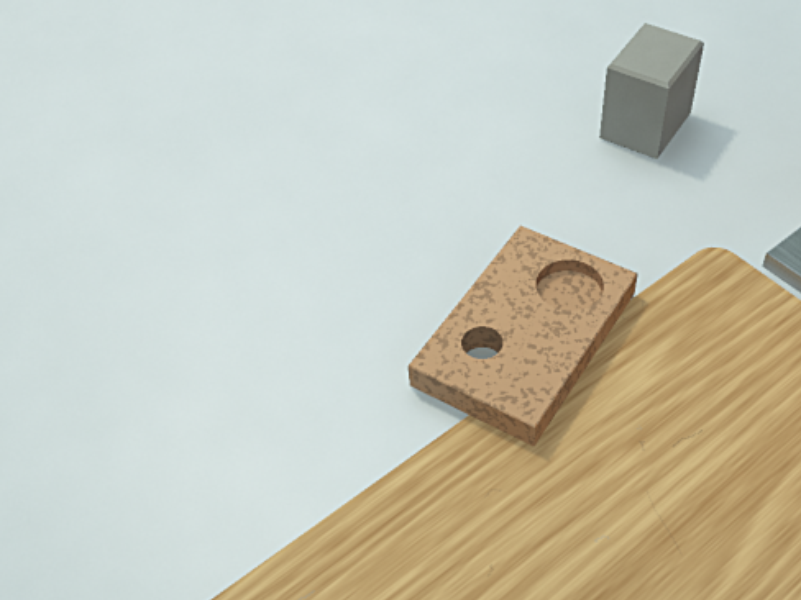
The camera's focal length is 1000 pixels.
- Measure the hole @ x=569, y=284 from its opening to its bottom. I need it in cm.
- 0.6 cm
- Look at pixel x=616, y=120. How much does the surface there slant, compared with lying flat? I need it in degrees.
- 90 degrees
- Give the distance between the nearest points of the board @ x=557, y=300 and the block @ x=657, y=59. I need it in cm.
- 7.6 cm
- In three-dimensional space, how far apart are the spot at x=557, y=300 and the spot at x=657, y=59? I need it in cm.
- 11.8 cm
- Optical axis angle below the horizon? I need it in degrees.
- 49 degrees
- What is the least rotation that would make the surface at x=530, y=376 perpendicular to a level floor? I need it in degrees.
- 90 degrees
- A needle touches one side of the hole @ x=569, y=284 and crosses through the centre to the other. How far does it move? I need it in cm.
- 2.6 cm
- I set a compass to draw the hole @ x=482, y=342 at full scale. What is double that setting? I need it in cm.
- 1.5 cm
